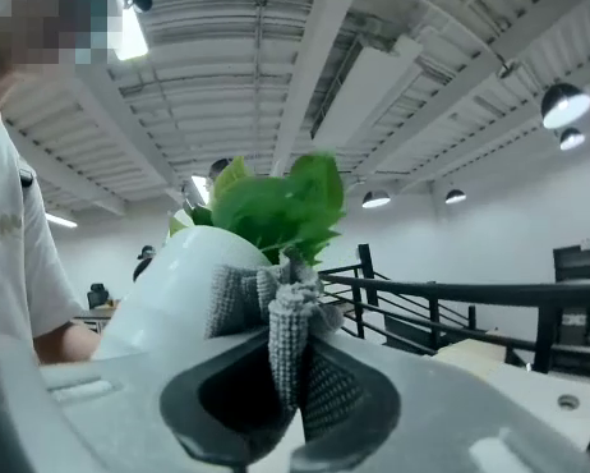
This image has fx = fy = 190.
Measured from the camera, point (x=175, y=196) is 3.24 m away.
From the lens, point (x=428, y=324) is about 0.95 m away.
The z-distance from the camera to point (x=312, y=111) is 2.17 m.
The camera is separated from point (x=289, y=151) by 2.60 m.
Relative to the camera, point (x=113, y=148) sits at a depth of 1.96 m.
